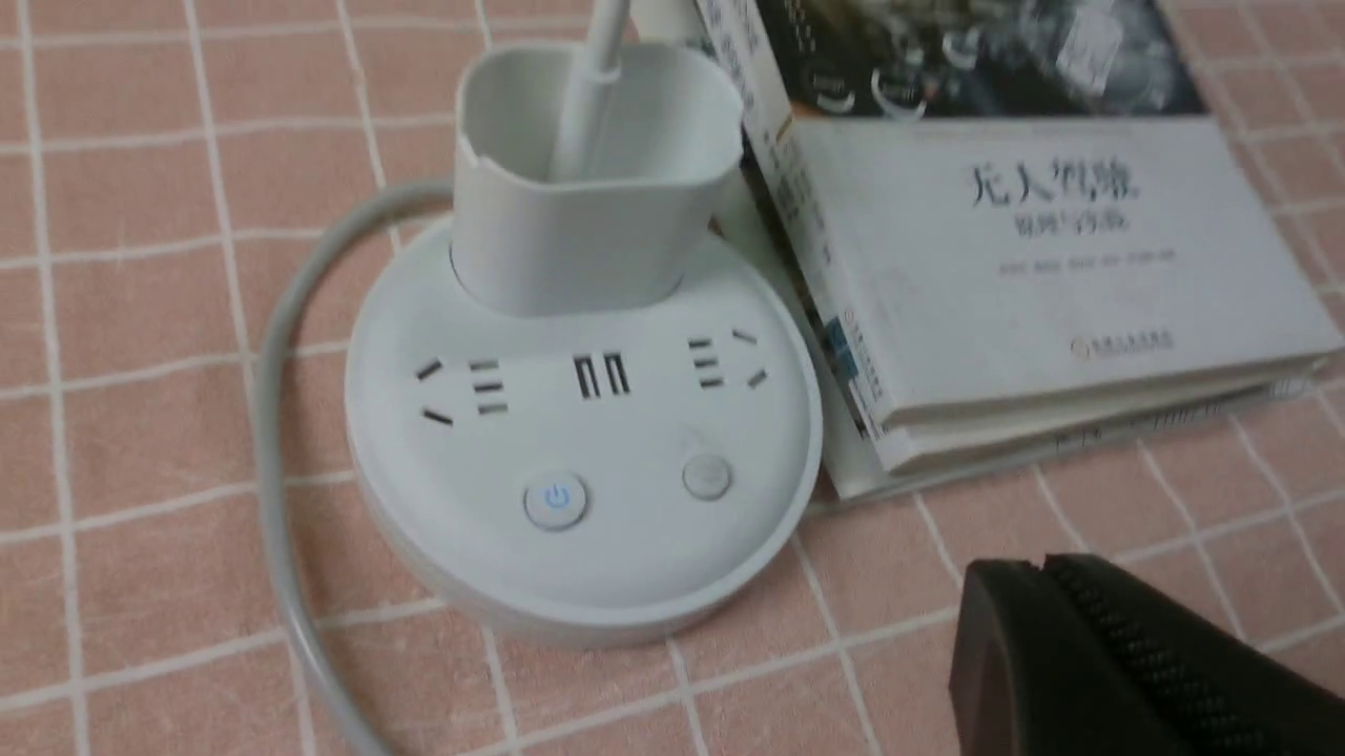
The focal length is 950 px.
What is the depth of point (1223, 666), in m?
0.088
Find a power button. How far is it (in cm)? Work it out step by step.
Pixel: (556, 499)
Edges: (526, 515), (585, 489)
Apparent span = √((585 − 526)² + (515 − 489)²) = 64 px
Actual span ≈ 1.6 cm
Depth = focal length × actual span / apparent span = 950 × 1.6 / 64 = 23.8 cm
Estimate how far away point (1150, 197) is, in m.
0.341
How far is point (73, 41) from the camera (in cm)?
30.7
